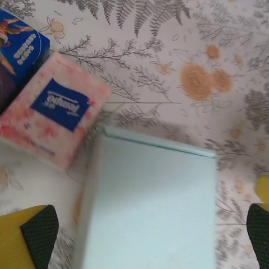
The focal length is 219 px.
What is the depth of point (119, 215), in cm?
14.3
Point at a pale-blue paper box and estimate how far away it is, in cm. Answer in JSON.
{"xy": [151, 207], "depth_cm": 15.4}
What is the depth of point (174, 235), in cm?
15.7
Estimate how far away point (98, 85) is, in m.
0.169
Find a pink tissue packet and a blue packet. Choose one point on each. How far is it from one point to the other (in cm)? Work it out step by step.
Pink tissue packet: pixel (50, 117), depth ≈ 14.9 cm
Blue packet: pixel (0, 56), depth ≈ 14.3 cm
Gap across the image ≈ 5.1 cm
Depth gap = 14.9 - 14.3 = 0.6 cm
Distance = √(gap across the image² + depth gap²) = √(5.1² + 0.6²) = 5.1 cm
